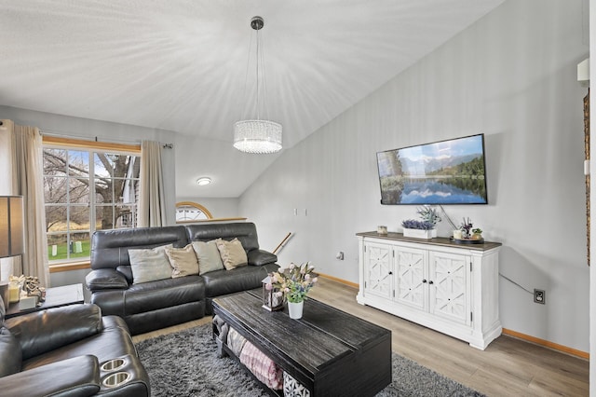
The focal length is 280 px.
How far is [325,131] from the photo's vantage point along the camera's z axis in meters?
4.86

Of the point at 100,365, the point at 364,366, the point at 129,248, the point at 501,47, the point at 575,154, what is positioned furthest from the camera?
the point at 129,248

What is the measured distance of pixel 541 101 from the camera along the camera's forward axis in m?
2.58

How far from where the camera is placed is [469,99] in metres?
3.07

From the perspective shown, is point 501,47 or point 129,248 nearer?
point 501,47

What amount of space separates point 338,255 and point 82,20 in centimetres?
411

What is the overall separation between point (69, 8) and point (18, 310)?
231 cm

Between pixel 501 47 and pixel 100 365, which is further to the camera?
pixel 501 47

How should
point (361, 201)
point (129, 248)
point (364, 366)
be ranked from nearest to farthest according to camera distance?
point (364, 366) → point (129, 248) → point (361, 201)

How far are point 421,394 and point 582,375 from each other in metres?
1.32

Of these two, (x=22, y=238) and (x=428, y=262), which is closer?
(x=22, y=238)

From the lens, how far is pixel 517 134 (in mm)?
2730

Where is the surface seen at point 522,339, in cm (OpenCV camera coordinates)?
(213, 133, 267)

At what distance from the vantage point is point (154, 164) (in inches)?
170

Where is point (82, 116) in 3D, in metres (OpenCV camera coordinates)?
(-2.92, -1.10, 3.82)

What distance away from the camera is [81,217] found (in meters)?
3.99

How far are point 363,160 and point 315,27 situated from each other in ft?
6.53

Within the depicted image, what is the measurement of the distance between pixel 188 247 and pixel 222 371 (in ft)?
5.91

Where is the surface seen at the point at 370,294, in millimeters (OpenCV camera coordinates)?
(913, 1219, 3568)

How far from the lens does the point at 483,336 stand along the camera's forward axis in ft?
8.33

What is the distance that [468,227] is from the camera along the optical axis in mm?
2902

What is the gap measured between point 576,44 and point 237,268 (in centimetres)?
409

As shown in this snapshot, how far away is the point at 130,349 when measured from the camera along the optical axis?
1.73 meters
